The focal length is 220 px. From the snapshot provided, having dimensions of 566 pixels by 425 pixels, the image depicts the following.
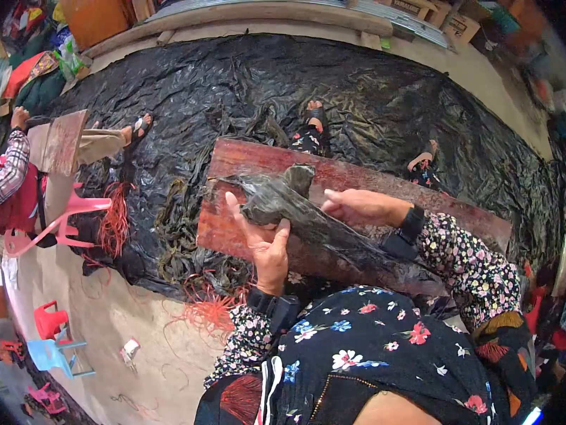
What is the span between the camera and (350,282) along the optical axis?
462 millimetres

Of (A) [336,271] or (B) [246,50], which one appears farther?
(B) [246,50]

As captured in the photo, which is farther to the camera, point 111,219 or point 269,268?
point 111,219

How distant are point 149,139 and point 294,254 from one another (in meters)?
0.994

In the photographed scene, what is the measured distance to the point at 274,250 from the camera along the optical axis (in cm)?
32.0

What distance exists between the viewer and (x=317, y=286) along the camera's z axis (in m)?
0.481

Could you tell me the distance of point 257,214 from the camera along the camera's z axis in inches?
12.59

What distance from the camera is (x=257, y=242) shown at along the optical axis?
33.1 centimetres

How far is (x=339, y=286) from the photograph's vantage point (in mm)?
467

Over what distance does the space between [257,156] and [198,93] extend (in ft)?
2.693

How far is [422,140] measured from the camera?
2.860ft

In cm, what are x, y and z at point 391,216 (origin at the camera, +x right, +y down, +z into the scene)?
(18.1, 0.7, 32.8)

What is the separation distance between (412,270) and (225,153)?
48.5cm

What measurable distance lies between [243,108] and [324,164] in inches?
26.27

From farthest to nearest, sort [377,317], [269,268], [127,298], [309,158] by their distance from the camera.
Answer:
[127,298]
[309,158]
[269,268]
[377,317]

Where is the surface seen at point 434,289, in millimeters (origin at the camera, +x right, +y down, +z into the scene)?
(393, 198, 437)

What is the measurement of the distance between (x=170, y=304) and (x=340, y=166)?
2.996 ft

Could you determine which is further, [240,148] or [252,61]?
[252,61]

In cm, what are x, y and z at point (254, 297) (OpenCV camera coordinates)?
(-4.6, 14.0, 33.5)

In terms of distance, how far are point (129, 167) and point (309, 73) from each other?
3.490ft

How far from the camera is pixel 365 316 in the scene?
279 millimetres

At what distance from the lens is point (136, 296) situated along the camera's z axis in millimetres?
857

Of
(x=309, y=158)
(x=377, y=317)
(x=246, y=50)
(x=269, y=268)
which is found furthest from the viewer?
(x=246, y=50)
